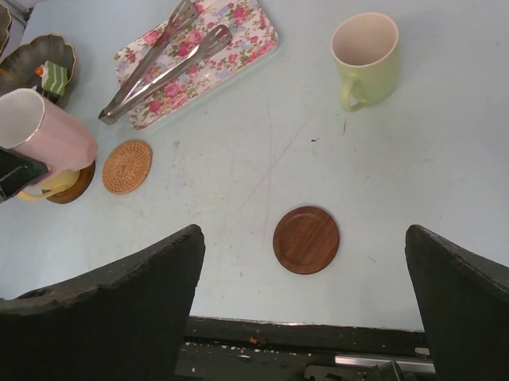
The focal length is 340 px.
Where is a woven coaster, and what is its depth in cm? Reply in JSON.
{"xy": [127, 167], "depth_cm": 58.2}
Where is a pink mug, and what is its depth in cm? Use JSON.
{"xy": [40, 131], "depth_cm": 41.0}
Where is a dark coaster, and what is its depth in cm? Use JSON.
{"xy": [77, 187], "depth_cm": 59.0}
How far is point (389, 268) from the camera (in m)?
0.414
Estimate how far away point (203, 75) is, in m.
0.600
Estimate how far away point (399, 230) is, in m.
0.425
